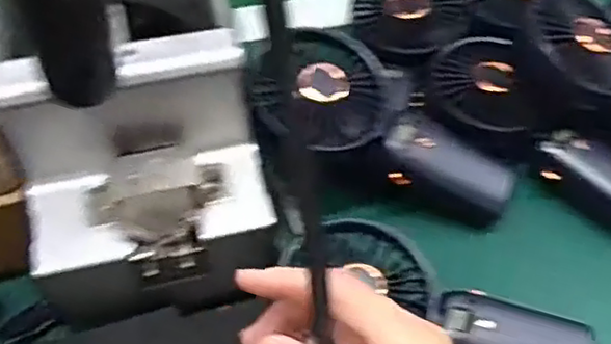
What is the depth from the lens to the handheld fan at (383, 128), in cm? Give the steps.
Edges: (260, 56), (506, 204)
Real span parallel to the image plane ≈ 18.5 cm
Apparent span = sqrt((506 - 260)^2 + (204 - 56)^2) = 287 px
Focal length ≈ 710 px
Depth = focal length * real span / apparent span = 710 * 18.5 / 287 = 45.8 cm
